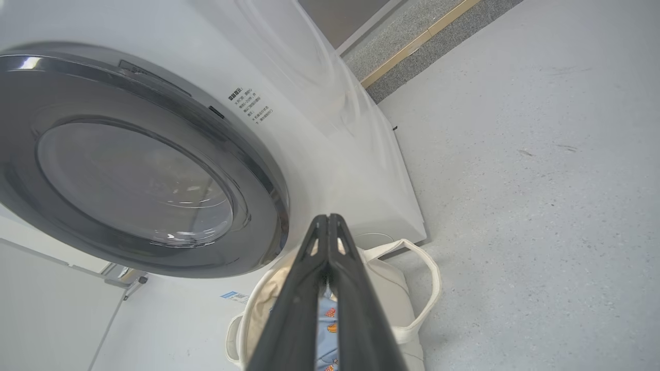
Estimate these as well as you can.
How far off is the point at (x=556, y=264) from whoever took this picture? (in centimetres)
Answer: 38.7 centimetres.
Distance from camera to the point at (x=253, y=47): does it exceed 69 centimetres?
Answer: No.
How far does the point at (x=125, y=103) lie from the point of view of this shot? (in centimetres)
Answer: 27.3 centimetres.
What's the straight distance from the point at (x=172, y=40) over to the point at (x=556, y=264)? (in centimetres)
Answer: 60.3 centimetres.
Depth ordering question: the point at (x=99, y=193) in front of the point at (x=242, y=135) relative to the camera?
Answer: No.
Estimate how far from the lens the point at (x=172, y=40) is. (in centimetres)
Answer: 25.8 centimetres.
